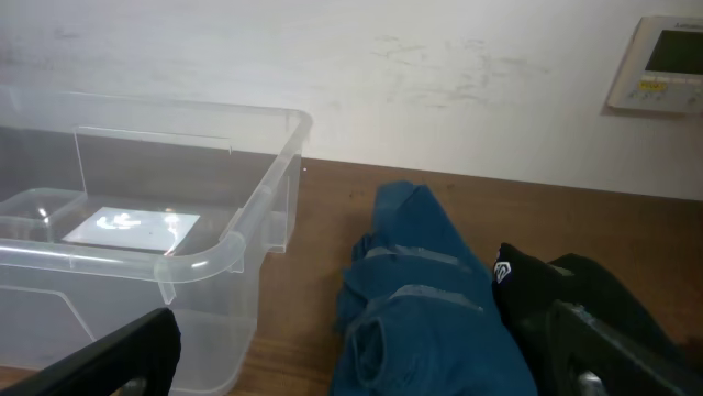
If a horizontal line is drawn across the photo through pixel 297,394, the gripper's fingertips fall above it.
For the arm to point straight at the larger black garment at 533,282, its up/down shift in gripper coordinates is 12.2 cm down.
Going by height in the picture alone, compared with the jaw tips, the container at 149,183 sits higher.
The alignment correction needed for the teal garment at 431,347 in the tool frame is 4.6 cm right and 8.8 cm down.
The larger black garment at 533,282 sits 26.7 cm from the gripper's fingertips.
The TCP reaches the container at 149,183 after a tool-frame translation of 25.8 cm left, 10.2 cm down and 34.8 cm forward.
